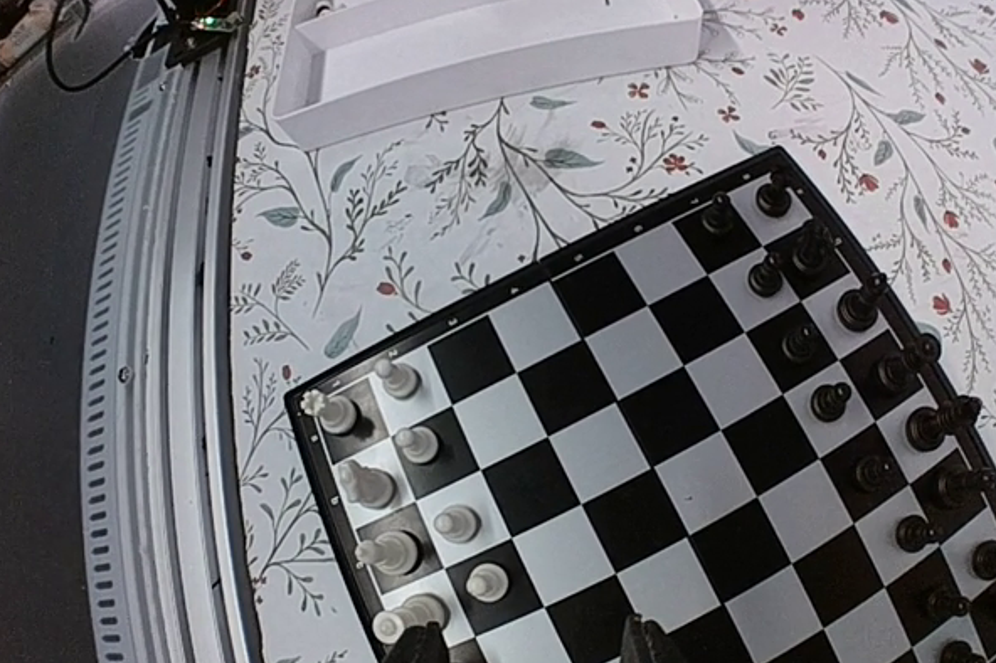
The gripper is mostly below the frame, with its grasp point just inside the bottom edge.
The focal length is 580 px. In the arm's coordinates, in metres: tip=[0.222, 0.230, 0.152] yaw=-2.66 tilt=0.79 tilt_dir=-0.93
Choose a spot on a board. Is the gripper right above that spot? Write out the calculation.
Board: at (655, 443)
Where the gripper would land: (582, 591)
Offset right in the image ≈ 0.033 m
Offset up in the image ≈ 0.058 m
Image right, in the arm's axes = (cos(yaw), sin(yaw)) = (cos(-2.66), sin(-2.66)) = (-0.886, -0.463)
Image up, in the arm's axes = (-sin(yaw), cos(yaw)) = (0.463, -0.886)
Move = offset right * image right + offset up * image up = 0.033 * (-0.886, -0.463) + 0.058 * (0.463, -0.886) = (-0.002, -0.067) m
Target = tip + move = (0.222, 0.230) + (-0.002, -0.067) = (0.220, 0.163) m
Length of the move = sqrt((-0.002)^2 + (-0.067)^2) = 0.067 m
Lined up (within 0.02 m)? 0.067 >= 0.02, so no
